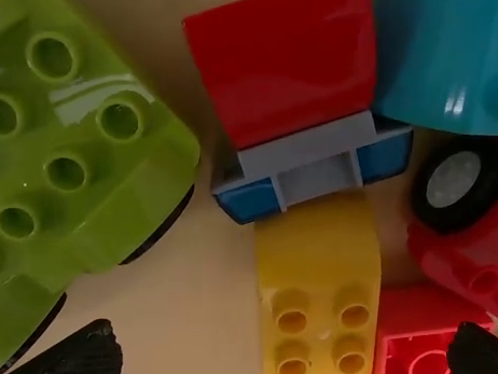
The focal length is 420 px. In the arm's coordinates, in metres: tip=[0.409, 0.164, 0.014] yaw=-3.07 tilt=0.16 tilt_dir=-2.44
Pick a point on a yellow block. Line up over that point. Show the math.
Yellow block: pixel (318, 290)
Going straight down, the gripper lands at: (275, 309)
Error right in the picture ≈ 0.011 m
Error up in the picture ≈ 0.003 m
Picture right, in the arm's axes = (cos(yaw), sin(yaw)) = (cos(-3.07), sin(-3.07)) = (-0.997, -0.072)
Picture up, in the arm's axes = (-sin(yaw), cos(yaw)) = (0.072, -0.997)
Move = error right × picture right + error up × picture up = 0.011 × (-0.997, -0.072) + 0.003 × (0.072, -0.997) = (-0.011, -0.004) m
Target = tip + move = (0.409, 0.164) + (-0.011, -0.004) = (0.398, 0.160) m
Length of the move = √((-0.011)² + (-0.004)²) = 0.012 m
Lined up before the move (within 0.02 m)? 0.012 < 0.02, so yes
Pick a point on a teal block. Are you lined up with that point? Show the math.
Teal block: pixel (475, 43)
Going straight down, the gripper lands at: (275, 309)
Error right in the picture ≈ 0.038 m
Error up in the picture ≈ 0.063 m
Picture right, in the arm's axes = (cos(yaw), sin(yaw)) = (cos(-3.07), sin(-3.07)) = (-0.997, -0.072)
Picture up, in the arm's axes = (-sin(yaw), cos(yaw)) = (0.072, -0.997)
Move = error right × picture right + error up × picture up = 0.038 × (-0.997, -0.072) + 0.063 × (0.072, -0.997) = (-0.033, -0.066) m
Target = tip + move = (0.409, 0.164) + (-0.033, -0.066) = (0.376, 0.098) m
Length of the move = √((-0.033)² + (-0.066)²) = 0.074 m
Lined up (within 0.02 m)? 0.074 ≥ 0.02, so no
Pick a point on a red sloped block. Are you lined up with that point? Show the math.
Red sloped block: pixel (287, 54)
Going straight down, the gripper lands at: (275, 309)
Error right in the picture ≈ 0.001 m
Error up in the picture ≈ 0.062 m
Picture right, in the arm's axes = (cos(yaw), sin(yaw)) = (cos(-3.07), sin(-3.07)) = (-0.997, -0.072)
Picture up, in the arm's axes = (-sin(yaw), cos(yaw)) = (0.072, -0.997)
Move = error right × picture right + error up × picture up = 0.001 × (-0.997, -0.072) + 0.062 × (0.072, -0.997) = (0.003, -0.062) m
Target = tip + move = (0.409, 0.164) + (0.003, -0.062) = (0.412, 0.102) m
Length of the move = √(0.003² + (-0.062)²) = 0.062 m
Lined up (within 0.02 m)? 0.062 ≥ 0.02, so no
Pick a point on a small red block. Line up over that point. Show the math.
Small red block: pixel (417, 356)
Going straight down, the gripper lands at: (275, 309)
Error right in the picture ≈ 0.041 m
Error up in the picture ≈ -0.020 m
Picture right, in the arm's axes = (cos(yaw), sin(yaw)) = (cos(-3.07), sin(-3.07)) = (-0.997, -0.072)
Picture up, in the arm's axes = (-sin(yaw), cos(yaw)) = (0.072, -0.997)
Move = error right × picture right + error up × picture up = 0.041 × (-0.997, -0.072) + (-0.020) × (0.072, -0.997) = (-0.042, 0.017) m
Target = tip + move = (0.409, 0.164) + (-0.042, 0.017) = (0.367, 0.181) m
Length of the move = √((-0.042)² + 0.017²) = 0.045 m
Lined up before the move (within 0.02 m)? 0.045 ≥ 0.02, so no
